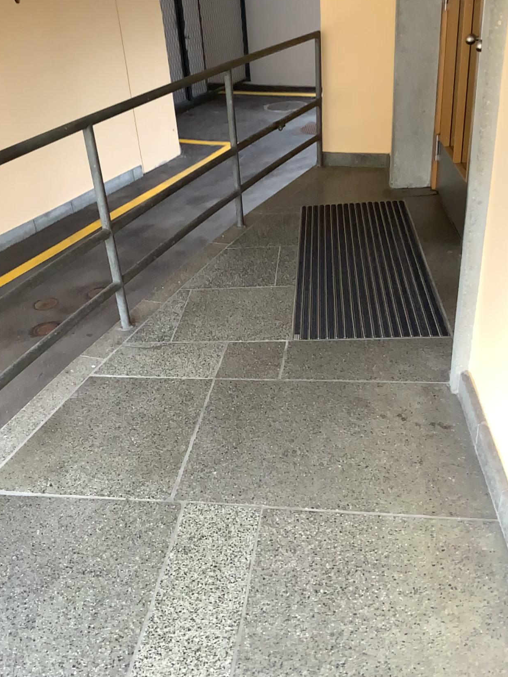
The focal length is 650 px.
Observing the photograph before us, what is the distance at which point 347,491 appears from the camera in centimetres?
197

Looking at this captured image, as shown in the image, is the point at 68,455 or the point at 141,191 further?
the point at 141,191

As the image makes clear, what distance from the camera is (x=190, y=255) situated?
367 centimetres

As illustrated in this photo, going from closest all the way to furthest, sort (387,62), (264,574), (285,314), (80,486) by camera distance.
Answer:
(264,574) → (80,486) → (285,314) → (387,62)

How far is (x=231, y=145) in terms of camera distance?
3.78 metres

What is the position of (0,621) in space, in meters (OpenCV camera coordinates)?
(-0.65, 0.72, 1.65)

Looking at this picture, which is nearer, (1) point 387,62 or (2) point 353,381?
(2) point 353,381

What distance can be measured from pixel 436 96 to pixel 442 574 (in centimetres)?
307

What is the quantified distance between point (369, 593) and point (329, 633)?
0.16 metres

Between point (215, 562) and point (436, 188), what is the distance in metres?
3.26

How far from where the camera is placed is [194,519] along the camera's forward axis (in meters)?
1.91

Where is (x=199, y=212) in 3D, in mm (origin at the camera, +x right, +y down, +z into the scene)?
(-300, -698, 3604)

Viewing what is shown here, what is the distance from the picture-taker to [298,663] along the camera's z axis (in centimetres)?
149

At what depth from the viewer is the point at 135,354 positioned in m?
2.81

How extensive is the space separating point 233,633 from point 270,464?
625 mm

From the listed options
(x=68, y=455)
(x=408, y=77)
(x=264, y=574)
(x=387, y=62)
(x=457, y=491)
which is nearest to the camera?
(x=264, y=574)

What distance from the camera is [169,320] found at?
3.04m

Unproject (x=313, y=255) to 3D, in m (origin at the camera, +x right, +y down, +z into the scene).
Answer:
(0.32, -0.45, 3.54)

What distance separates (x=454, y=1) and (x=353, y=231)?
1.34m

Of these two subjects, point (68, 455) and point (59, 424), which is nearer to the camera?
point (68, 455)

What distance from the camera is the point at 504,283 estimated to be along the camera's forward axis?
201cm

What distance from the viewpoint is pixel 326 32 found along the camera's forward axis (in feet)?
15.3

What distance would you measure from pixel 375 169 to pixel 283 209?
102 centimetres
